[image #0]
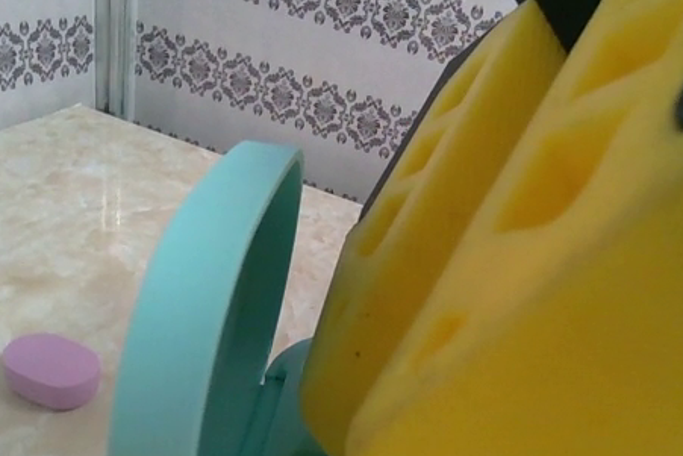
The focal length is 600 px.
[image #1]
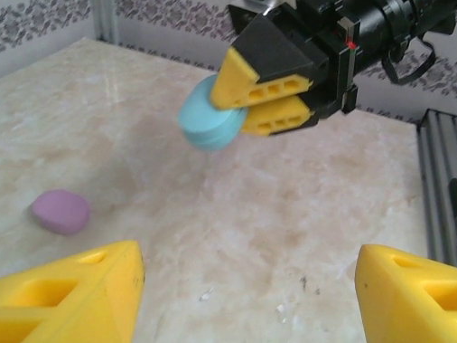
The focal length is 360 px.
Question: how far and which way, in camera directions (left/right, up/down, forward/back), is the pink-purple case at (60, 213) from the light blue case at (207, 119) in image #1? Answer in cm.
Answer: left 16.9, down 9.3, forward 13.2

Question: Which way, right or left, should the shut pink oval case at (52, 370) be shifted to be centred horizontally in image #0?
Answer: right

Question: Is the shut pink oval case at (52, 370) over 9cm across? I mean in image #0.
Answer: no

